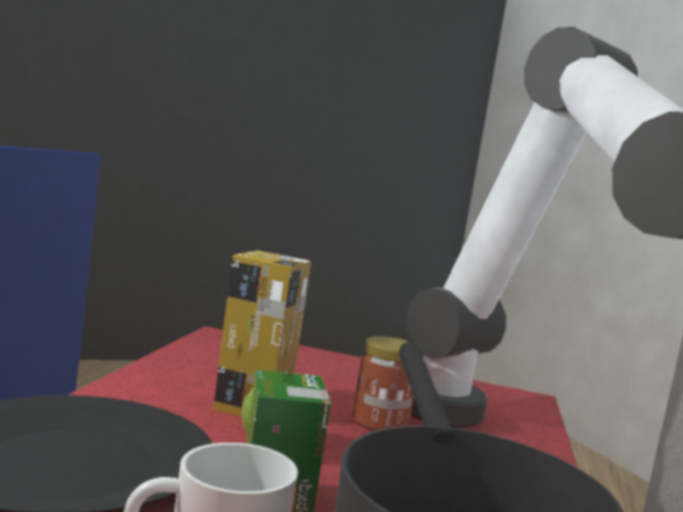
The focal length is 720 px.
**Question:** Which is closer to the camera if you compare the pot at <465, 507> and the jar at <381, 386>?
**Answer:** the pot

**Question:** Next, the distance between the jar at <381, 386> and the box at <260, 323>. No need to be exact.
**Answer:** 17 cm

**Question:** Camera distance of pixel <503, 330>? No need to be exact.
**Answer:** 98 cm

